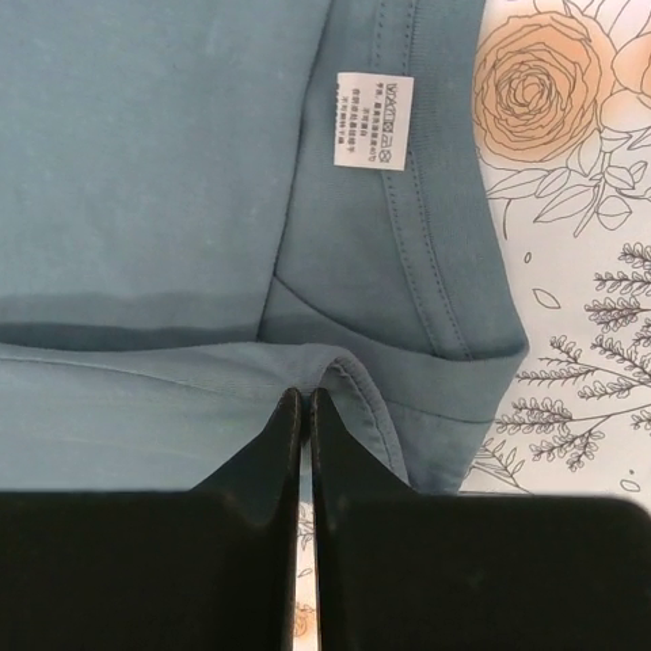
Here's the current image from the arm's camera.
Estimate how far from the lens the small white neck label is. Use centimetres. Number only.
15.2
I'm about to grab the small white neck label. How wide is it, in centimetres? Number only.
2.1
